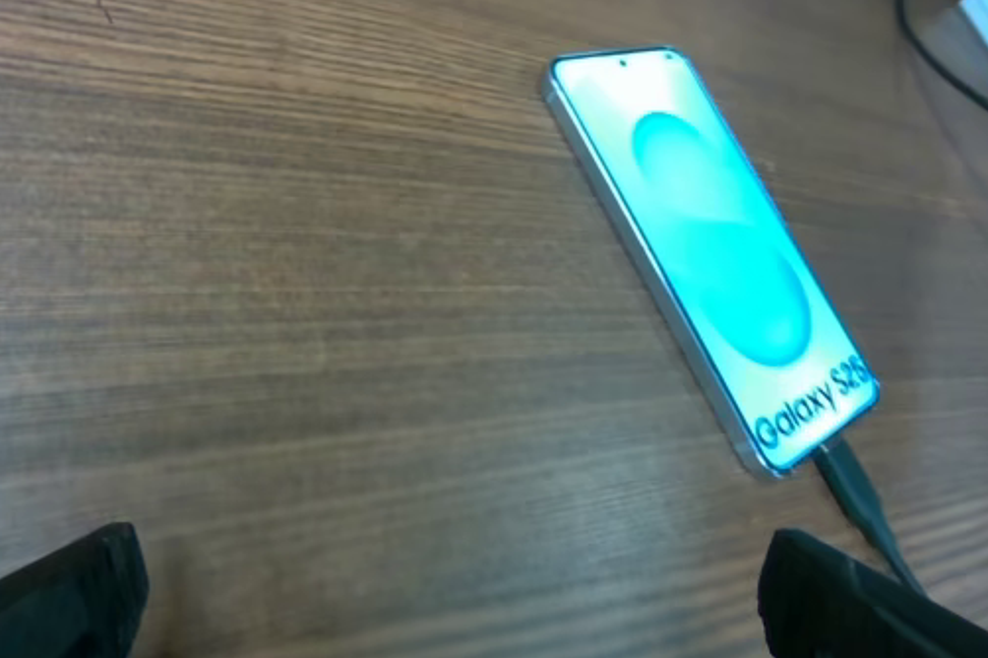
(1) State whether the phone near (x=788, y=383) appears left or right of the gripper.
Solution: Right
(2) Going 4 cm along the direction the fingers point: short of the phone still?
Solution: Yep
